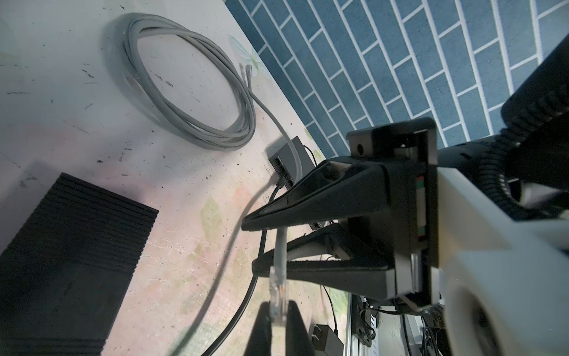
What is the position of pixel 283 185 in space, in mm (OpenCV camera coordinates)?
(12, -13, 356)

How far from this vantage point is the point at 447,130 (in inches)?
19.27

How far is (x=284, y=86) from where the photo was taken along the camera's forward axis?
0.55 m

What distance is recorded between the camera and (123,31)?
0.23 meters

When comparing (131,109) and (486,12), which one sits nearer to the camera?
(131,109)

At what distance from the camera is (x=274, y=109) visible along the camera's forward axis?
0.44 metres

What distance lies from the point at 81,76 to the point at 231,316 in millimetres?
271

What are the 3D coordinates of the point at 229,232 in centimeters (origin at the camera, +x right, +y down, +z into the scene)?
(-6.1, 4.6, 25.6)

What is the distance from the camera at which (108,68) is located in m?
0.21

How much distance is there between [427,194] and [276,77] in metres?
0.54

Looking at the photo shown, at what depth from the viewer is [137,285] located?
0.17 m

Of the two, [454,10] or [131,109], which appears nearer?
[131,109]

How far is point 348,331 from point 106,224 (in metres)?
0.42

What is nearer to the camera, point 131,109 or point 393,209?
point 393,209

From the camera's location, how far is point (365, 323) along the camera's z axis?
409 mm

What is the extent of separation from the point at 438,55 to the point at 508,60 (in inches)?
4.64

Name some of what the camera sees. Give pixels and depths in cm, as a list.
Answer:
- small dark grey port box (287, 154): 37.2 cm

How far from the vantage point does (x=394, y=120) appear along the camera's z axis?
51.4 centimetres
